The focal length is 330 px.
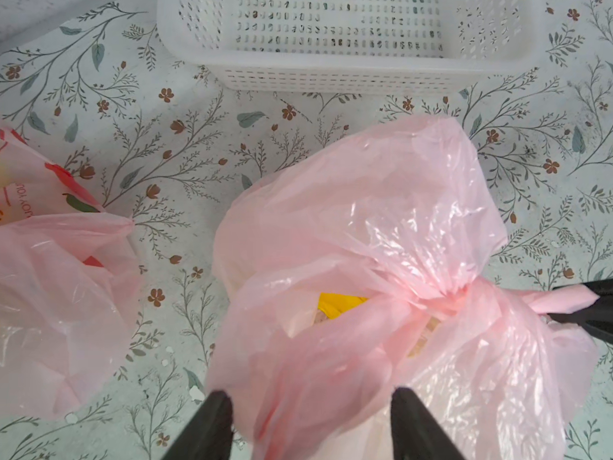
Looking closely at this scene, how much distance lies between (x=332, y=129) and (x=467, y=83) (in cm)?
14.4

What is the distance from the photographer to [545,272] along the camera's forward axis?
0.355 metres

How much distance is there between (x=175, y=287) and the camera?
349 millimetres

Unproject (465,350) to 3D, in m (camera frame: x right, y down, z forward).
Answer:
(0.058, 0.041, 0.122)

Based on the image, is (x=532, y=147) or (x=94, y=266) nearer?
(x=94, y=266)

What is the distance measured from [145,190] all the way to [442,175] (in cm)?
32.6

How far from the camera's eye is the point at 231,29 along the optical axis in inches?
15.35

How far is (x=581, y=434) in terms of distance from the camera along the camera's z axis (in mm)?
331

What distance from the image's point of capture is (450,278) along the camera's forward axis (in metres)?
0.124

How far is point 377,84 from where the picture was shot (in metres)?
0.332

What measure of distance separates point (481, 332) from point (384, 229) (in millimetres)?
51

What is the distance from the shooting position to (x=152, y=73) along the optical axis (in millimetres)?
387

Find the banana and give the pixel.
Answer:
(341,303)

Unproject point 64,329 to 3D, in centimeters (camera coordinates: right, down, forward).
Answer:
(-17.7, 6.8, 25.5)

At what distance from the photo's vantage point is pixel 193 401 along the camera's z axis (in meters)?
0.335

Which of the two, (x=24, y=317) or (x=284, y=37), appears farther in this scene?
(x=284, y=37)

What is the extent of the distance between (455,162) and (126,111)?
37.2 cm

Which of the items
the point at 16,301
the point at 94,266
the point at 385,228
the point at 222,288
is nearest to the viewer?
the point at 385,228
